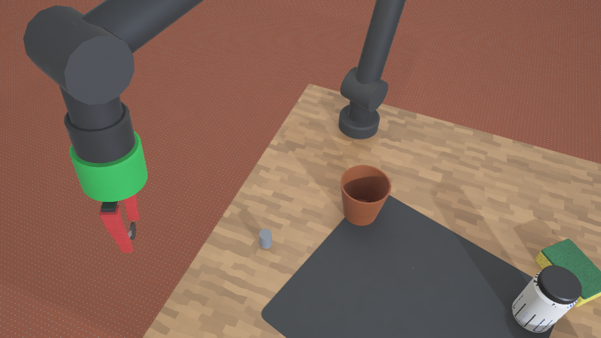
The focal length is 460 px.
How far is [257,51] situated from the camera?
244.6 centimetres

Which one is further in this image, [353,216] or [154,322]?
[353,216]

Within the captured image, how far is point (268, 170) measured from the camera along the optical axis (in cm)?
93.6

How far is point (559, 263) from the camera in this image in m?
0.769

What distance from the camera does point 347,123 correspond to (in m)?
0.987

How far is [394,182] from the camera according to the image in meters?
0.923

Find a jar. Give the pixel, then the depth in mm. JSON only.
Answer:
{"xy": [547, 298], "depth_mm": 657}

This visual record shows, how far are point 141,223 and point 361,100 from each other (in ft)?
3.585

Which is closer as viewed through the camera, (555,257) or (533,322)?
(533,322)

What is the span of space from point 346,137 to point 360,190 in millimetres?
174

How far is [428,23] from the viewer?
268.4cm

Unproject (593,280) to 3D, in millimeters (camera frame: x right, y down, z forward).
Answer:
(482, 183, 749)

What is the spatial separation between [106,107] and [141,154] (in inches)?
3.24

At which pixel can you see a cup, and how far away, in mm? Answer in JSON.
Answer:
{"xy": [365, 190], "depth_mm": 871}

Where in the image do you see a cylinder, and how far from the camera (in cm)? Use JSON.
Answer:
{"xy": [265, 238], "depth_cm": 78.9}

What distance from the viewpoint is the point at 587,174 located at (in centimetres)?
95.4

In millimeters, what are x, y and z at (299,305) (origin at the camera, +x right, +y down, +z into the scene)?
(-2, 222, 741)

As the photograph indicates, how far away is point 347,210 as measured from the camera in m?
0.826

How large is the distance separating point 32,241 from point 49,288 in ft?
0.730

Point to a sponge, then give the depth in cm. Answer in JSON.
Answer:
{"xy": [576, 265], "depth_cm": 76.8}

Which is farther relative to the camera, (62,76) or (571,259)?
(571,259)
